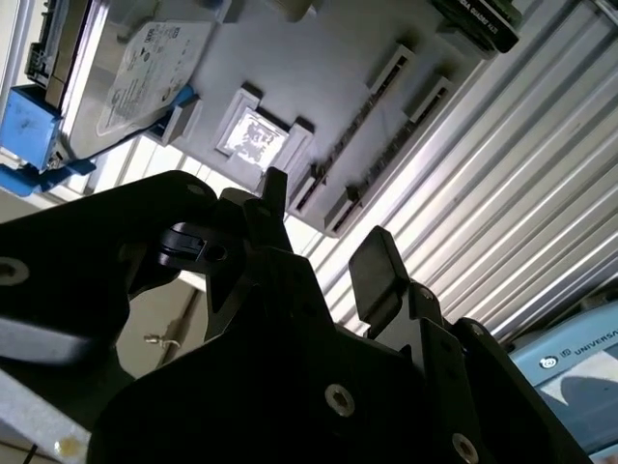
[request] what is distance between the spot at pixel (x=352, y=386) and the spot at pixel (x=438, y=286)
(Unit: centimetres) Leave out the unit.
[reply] 33.7
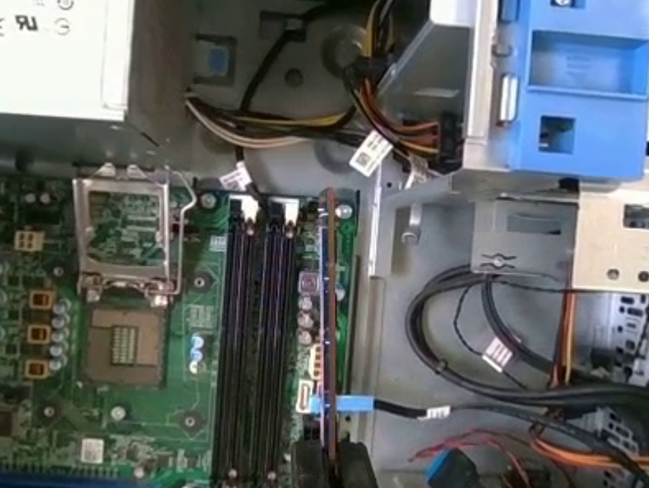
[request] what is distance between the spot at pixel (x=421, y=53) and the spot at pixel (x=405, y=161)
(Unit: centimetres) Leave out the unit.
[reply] 11.2
